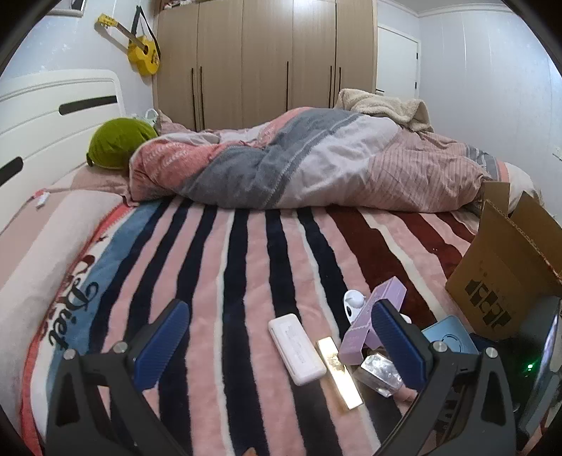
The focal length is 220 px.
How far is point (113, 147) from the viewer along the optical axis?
0.438 meters

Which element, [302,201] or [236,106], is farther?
[236,106]

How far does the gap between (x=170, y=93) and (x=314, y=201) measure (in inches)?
76.32

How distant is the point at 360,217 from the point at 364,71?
2.013m

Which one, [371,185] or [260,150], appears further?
[260,150]

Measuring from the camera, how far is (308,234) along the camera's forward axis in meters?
0.387

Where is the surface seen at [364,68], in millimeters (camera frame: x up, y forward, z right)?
(1565, 1577, 804)

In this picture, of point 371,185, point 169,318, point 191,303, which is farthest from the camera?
point 371,185

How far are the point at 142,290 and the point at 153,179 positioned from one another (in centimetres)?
29.9

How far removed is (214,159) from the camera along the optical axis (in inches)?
17.56

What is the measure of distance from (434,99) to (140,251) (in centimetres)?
319.2

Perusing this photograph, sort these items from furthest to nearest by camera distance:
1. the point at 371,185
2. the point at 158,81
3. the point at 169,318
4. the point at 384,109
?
the point at 158,81 > the point at 384,109 > the point at 371,185 > the point at 169,318

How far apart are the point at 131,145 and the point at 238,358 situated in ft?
1.966

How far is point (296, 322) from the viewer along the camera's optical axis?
227 mm

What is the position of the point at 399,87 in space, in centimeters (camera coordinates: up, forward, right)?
(189.0, 211.9, 157.2)

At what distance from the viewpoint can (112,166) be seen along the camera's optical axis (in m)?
0.470

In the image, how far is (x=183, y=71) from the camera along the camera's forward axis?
142.5 centimetres

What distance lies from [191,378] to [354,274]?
0.821ft

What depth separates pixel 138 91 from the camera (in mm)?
1218

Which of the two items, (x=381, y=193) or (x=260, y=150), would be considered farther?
(x=260, y=150)

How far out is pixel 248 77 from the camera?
157.4 cm

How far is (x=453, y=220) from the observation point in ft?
1.383

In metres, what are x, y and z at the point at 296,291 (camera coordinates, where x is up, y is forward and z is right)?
(-0.084, 0.277, 0.020)
